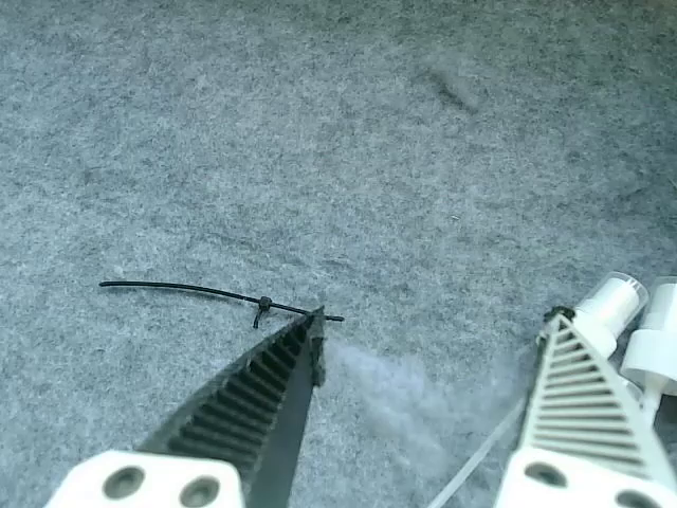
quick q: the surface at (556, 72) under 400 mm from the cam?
yes

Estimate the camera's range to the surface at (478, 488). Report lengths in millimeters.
The surface at (478, 488) sits about 176 mm away.

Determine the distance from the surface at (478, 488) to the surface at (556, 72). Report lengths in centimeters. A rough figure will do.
Somewhere around 19 cm.

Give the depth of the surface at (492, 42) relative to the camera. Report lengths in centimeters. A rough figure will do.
It's about 25 cm away.

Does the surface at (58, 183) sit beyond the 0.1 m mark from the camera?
yes

